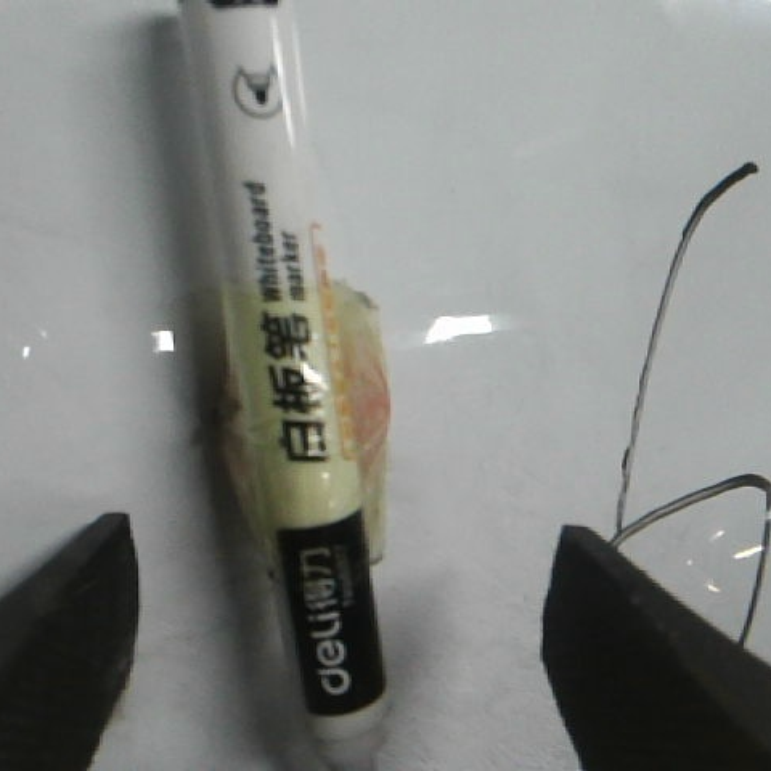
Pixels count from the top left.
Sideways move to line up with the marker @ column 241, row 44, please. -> 1.3 centimeters to the left
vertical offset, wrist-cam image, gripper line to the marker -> 7.3 centimeters up
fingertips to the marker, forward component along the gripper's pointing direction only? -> 1.2 centimeters
